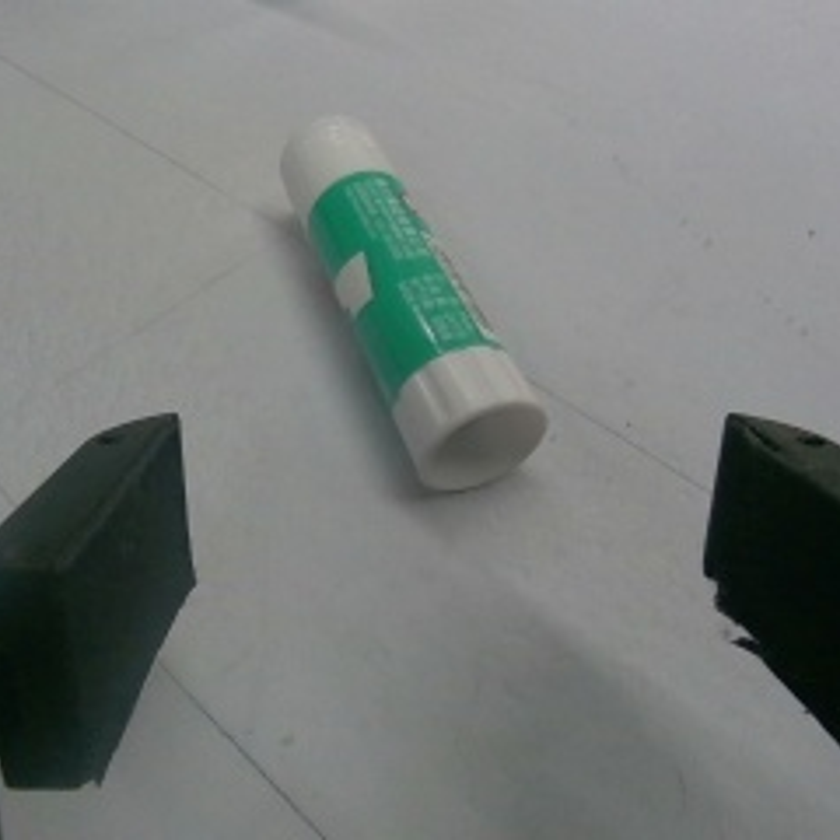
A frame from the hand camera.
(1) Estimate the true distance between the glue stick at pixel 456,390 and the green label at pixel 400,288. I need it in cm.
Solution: 2.6 cm
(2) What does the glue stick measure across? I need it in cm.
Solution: 2.2 cm
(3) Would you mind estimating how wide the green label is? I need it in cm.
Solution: 2.2 cm
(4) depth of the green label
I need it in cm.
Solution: 14.8 cm
